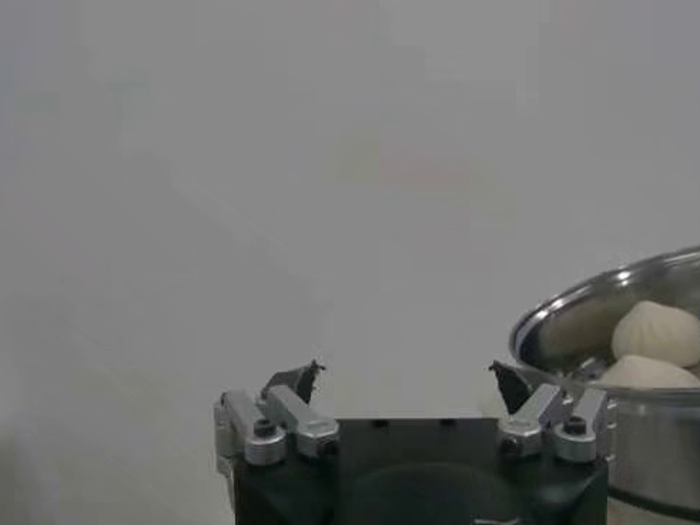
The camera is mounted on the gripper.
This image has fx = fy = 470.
Q: How much is the distance from the spot at <69, 297> to the steamer at <693, 287>? (Unit: cm) Round it.
A: 73 cm
Q: Work out whether the spot at <129, 150> or the steamer at <693, 287> is the more distant one.
A: The spot at <129, 150>
Q: Q: distance between the spot at <444, 67> and the spot at <109, 253>? (Unit: cm) Round it.
A: 52 cm
Q: How much distance separates the camera from the spot at <697, 190>? (Unit: cm) Round it.
A: 67 cm
Q: Tell me the distance from the viewpoint to the spot at <385, 324>. (Unit: cm) Round it.
A: 67 cm
Q: How far is the spot at <109, 253> from me, looking through this camera? (Unit: cm) Round it.
A: 64 cm
